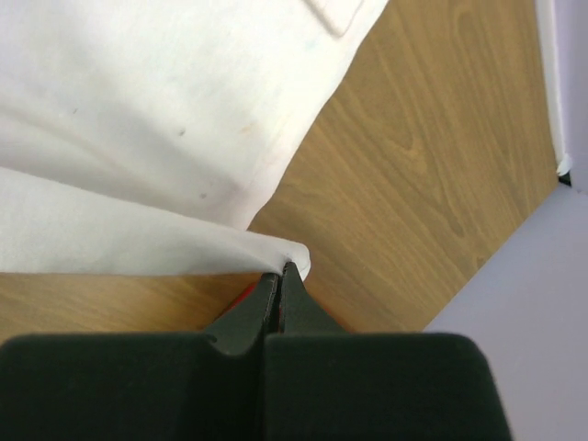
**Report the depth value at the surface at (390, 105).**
23.6 cm.

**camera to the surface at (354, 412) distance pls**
3.0 cm.

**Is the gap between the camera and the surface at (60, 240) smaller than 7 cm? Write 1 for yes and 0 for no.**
0

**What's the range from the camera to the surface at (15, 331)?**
18.5 cm.

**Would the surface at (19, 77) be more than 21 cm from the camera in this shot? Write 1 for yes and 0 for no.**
0

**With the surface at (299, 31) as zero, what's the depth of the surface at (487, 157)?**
12.6 cm.

